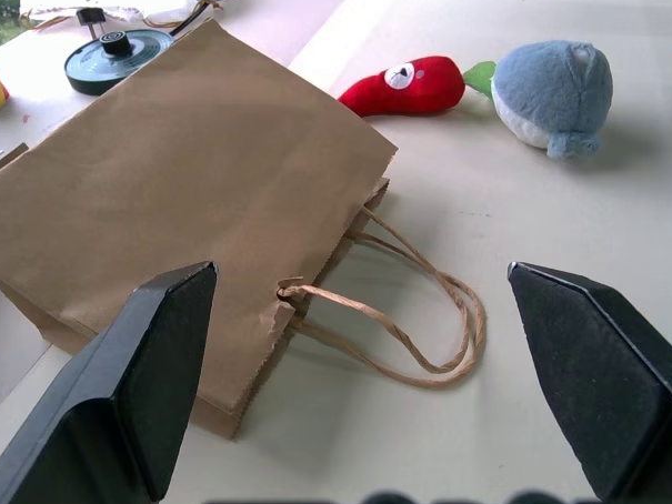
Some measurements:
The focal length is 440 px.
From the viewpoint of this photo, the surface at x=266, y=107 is 11in away.
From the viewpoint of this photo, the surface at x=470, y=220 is 11in away.
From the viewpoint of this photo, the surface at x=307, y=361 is 9in away.
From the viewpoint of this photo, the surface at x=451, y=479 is 8in away.
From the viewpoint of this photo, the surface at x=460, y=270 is 10in away.
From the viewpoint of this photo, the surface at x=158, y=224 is 8in away.
